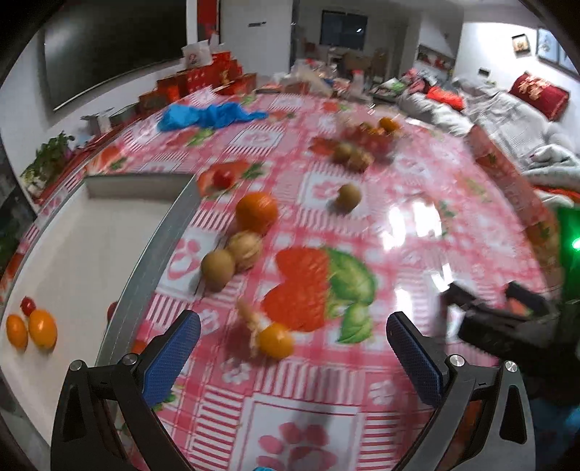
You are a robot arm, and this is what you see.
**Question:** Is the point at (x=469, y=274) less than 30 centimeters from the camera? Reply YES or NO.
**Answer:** YES

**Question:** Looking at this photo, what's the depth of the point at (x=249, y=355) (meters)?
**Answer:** Somewhere near 0.13 meters.

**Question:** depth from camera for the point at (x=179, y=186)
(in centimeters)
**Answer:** I'd say 21 centimeters.

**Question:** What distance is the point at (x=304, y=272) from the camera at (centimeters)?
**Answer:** Roughly 18 centimeters from the viewpoint.

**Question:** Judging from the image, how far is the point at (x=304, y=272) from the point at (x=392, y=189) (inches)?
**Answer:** Around 7 inches, point to point.

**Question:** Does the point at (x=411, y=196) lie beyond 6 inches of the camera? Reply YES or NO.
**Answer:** YES

